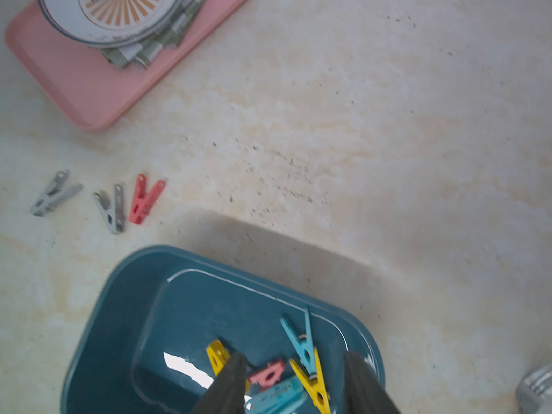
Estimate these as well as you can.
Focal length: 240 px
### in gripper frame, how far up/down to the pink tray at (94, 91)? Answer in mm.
The gripper's vertical error to the pink tray at (94, 91), expressed in its own frame, is 92 millimeters up.

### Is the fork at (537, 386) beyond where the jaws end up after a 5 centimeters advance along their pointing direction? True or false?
true

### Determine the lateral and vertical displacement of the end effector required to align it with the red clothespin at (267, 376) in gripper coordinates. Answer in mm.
Move the gripper 30 millimeters to the left and 145 millimeters down.

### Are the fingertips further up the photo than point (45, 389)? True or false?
True.

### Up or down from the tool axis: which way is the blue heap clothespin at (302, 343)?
Go down.

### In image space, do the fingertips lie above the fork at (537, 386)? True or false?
True.

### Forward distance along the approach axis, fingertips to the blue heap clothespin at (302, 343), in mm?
96 millimeters forward.

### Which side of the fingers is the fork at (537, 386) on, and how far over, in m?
0.230 meters to the right, approximately.

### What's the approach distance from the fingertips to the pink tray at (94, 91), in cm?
I'd say 28.5 centimeters.

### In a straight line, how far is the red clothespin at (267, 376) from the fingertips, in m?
Approximately 0.169 meters.

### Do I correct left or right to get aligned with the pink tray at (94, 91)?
Hmm, left.

